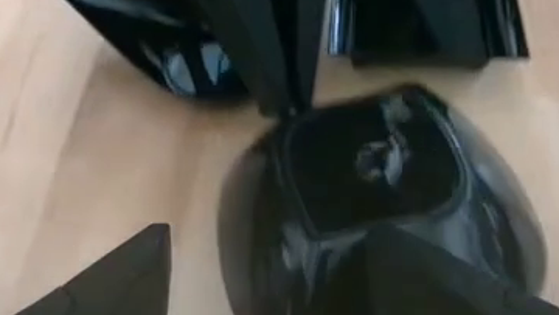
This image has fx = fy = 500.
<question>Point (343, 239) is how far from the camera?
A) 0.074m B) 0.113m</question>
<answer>B) 0.113m</answer>
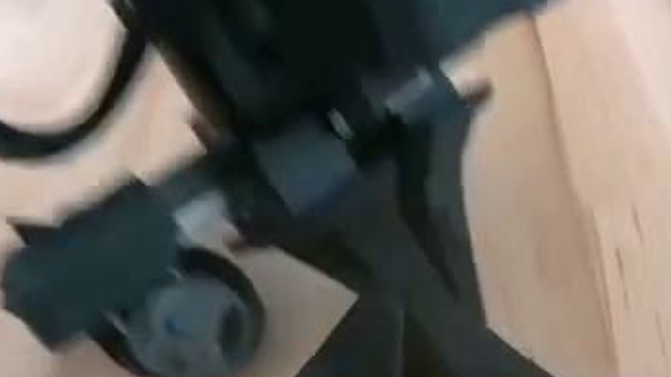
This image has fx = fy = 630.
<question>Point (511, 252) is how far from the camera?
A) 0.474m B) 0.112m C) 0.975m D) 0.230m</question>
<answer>D) 0.230m</answer>
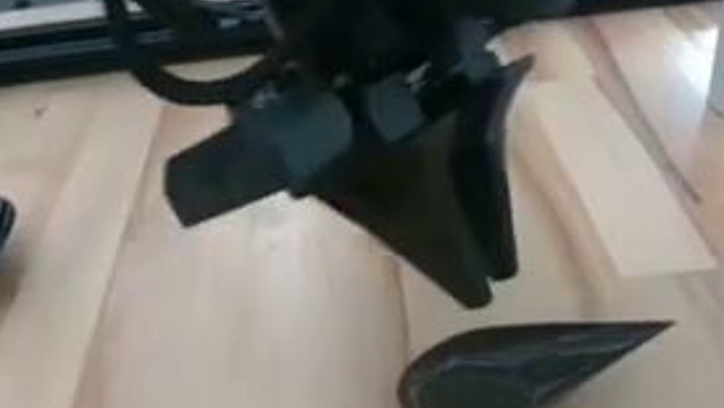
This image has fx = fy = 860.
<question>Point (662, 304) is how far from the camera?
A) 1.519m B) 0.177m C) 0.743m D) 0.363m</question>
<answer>D) 0.363m</answer>
